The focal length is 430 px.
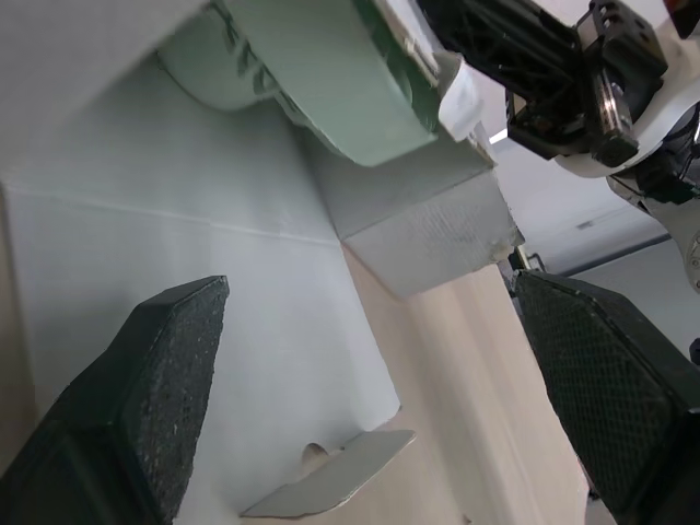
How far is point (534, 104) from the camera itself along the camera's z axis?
202mm

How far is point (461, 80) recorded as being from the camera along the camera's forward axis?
0.127 metres

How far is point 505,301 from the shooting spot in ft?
2.081

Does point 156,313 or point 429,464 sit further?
point 429,464

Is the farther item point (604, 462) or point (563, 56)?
point (563, 56)

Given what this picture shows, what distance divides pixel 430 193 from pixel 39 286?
18.9 centimetres

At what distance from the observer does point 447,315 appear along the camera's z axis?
0.384 meters

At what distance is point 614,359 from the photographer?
0.067 m

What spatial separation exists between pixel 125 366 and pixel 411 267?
239mm

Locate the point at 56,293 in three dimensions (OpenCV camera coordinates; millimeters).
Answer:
(-74, 8, 105)

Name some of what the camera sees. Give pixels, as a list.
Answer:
- fan [327, 88]

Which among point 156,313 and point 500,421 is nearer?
point 156,313

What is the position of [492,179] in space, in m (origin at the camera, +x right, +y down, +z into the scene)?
(0.074, -0.045, 0.236)

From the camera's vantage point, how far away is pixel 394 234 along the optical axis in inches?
10.49

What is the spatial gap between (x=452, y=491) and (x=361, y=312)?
0.114 meters

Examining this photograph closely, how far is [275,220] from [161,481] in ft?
0.501

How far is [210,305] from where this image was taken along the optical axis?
0.091m

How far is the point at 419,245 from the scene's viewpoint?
0.274 meters
